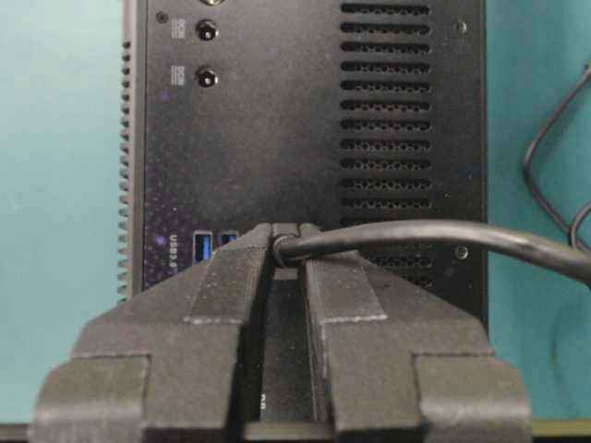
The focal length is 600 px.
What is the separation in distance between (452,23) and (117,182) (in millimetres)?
230

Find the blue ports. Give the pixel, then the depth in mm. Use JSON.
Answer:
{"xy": [204, 247], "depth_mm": 190}

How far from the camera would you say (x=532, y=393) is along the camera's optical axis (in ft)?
1.263

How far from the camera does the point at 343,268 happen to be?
12.6 cm

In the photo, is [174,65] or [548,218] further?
[548,218]

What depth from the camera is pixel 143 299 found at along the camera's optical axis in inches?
4.00

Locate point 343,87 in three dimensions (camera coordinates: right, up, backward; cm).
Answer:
(1.7, 4.7, -19.6)

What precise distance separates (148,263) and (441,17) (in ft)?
0.403

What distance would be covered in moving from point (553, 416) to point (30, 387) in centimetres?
32.8

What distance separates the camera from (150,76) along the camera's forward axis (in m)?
0.188

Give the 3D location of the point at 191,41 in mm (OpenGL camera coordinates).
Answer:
(-32, 59, -189)

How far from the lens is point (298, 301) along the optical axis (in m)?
0.192

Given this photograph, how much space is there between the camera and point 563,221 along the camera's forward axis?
378 millimetres

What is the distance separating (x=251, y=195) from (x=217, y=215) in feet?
0.041

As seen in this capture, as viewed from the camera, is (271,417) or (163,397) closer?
(163,397)

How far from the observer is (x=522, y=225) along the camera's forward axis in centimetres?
38.3

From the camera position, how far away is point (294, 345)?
0.625 ft

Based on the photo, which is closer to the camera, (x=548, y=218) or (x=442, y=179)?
(x=442, y=179)
